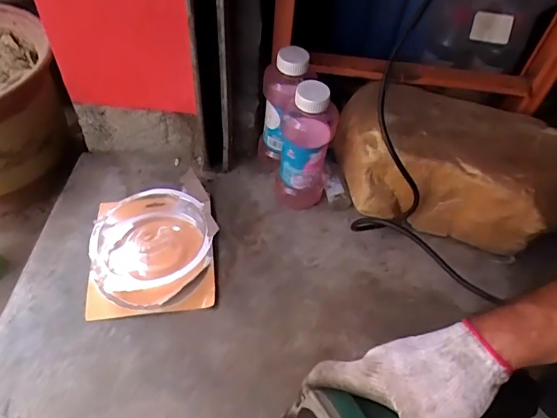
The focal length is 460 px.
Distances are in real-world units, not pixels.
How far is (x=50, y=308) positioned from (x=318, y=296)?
13.05 inches

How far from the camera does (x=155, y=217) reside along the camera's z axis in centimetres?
67.2

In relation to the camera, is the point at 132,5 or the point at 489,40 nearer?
the point at 132,5

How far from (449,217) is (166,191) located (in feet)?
1.283

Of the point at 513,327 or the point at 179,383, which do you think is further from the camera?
the point at 179,383

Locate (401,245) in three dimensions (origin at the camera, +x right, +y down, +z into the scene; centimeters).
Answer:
(17.6, 5.3, 65.9)

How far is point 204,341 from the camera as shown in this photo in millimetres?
555

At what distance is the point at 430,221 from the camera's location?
644mm

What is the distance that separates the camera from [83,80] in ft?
2.139

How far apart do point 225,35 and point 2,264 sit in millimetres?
488

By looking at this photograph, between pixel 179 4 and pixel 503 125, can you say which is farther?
pixel 503 125

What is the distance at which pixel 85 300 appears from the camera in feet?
1.908

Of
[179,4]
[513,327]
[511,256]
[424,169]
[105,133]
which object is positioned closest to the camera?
[513,327]

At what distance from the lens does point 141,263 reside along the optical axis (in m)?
0.603

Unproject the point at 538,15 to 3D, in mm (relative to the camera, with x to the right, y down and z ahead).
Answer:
(418, -311, 730)

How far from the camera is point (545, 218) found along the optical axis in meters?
0.572

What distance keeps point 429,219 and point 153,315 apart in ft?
1.275

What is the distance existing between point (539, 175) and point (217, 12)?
0.433 meters

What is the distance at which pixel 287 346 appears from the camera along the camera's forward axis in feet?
1.817

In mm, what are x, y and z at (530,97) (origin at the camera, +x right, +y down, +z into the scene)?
(386, -171, 698)

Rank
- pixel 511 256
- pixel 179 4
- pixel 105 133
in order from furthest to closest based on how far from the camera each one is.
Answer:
1. pixel 105 133
2. pixel 511 256
3. pixel 179 4

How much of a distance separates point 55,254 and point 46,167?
18.6 centimetres

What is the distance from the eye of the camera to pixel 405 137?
60.8 centimetres
